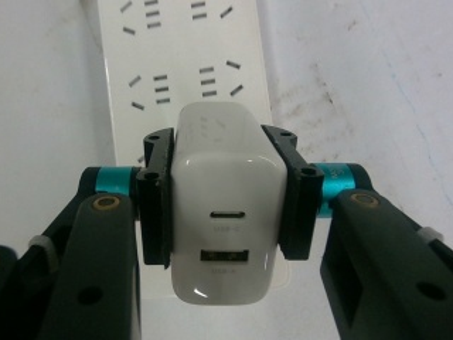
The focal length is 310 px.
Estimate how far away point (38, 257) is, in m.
0.07
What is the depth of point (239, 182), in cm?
8.4
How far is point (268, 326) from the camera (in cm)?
18.7
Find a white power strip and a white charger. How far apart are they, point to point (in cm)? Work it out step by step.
White power strip: at (183, 53), depth ≈ 16.5 cm
White charger: at (228, 167), depth ≈ 8.2 cm
Gap across the image ≈ 6.4 cm
Depth gap = 16.5 - 8.2 = 8.3 cm
Total distance = √(gap across the image² + depth gap²) = √(6.4² + 8.3²) = 10.5 cm
